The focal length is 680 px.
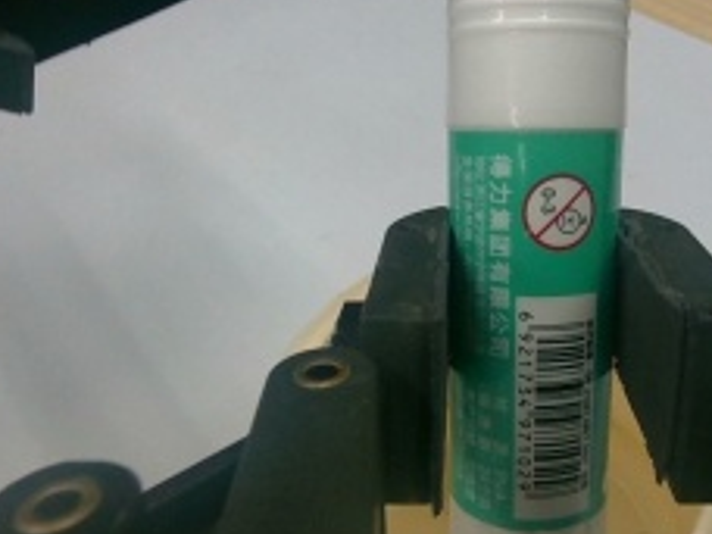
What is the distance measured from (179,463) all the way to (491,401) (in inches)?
7.12

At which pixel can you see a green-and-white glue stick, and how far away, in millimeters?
[538, 288], 85 millimeters

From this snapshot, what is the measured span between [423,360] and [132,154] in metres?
0.324

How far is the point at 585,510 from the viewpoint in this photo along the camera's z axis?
90 millimetres

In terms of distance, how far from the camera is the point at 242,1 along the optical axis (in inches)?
17.82

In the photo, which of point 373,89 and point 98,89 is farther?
point 98,89

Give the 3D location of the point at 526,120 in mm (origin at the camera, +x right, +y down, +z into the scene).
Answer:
(21, -18, 81)

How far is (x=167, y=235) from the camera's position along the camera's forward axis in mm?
322

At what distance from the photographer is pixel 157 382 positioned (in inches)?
10.68

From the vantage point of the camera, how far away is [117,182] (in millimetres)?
354

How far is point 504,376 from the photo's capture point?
8.9 cm

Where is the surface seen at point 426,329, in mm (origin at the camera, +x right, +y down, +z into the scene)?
(7, 6, 71)

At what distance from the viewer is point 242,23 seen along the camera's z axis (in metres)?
0.432

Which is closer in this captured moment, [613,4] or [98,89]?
[613,4]

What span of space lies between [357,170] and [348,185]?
1.0 centimetres

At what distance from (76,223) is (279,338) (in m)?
0.131

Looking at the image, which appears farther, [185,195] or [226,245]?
[185,195]

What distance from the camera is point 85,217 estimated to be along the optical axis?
34.2 cm
